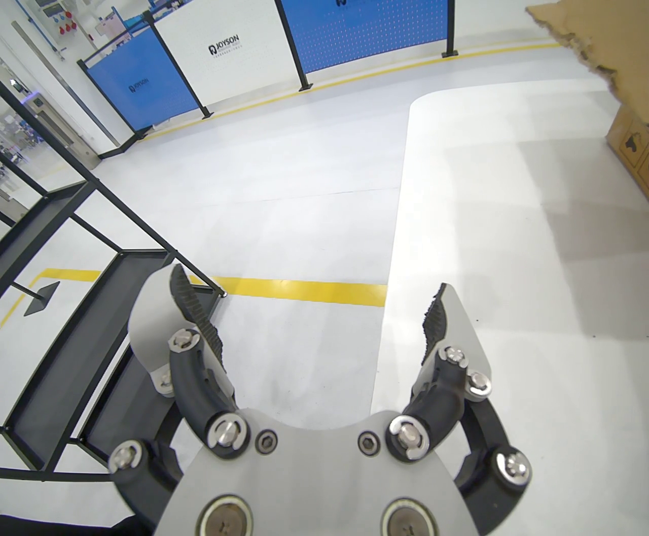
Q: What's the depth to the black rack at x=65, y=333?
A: 82.2 centimetres
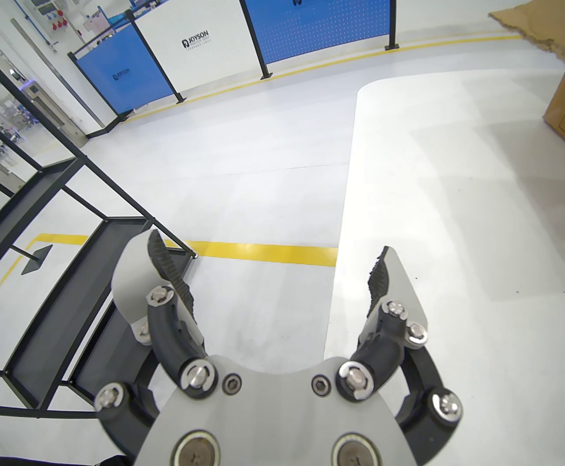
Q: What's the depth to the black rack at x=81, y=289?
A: 79.9 centimetres
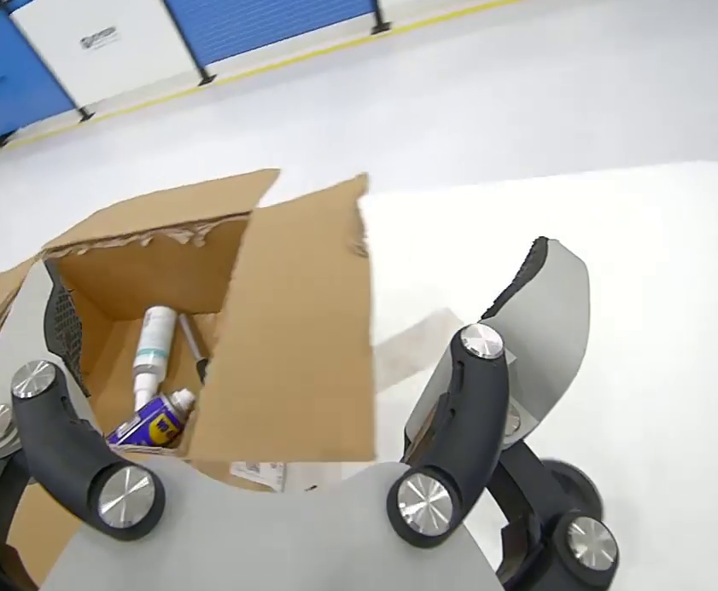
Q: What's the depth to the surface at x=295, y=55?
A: 269.8 centimetres
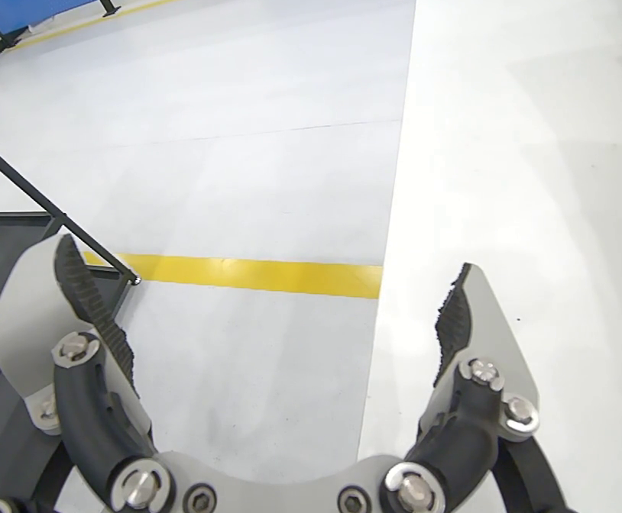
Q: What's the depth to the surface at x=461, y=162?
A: 30.2 centimetres
